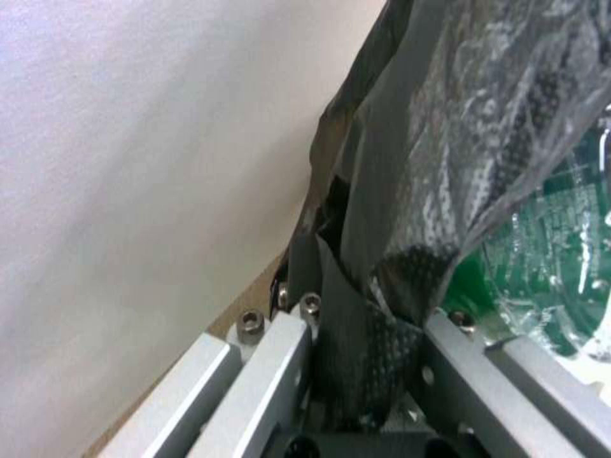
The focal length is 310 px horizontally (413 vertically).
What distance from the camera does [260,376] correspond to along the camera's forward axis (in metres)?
0.072

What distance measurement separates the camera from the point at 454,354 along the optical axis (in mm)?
77

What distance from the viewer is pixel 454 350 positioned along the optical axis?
0.256 feet

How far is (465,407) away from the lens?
0.237ft

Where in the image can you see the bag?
(414, 159)

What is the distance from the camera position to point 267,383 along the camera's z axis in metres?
0.071

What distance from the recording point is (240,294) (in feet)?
1.295

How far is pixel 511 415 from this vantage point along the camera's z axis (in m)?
0.064

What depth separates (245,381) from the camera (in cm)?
7.1
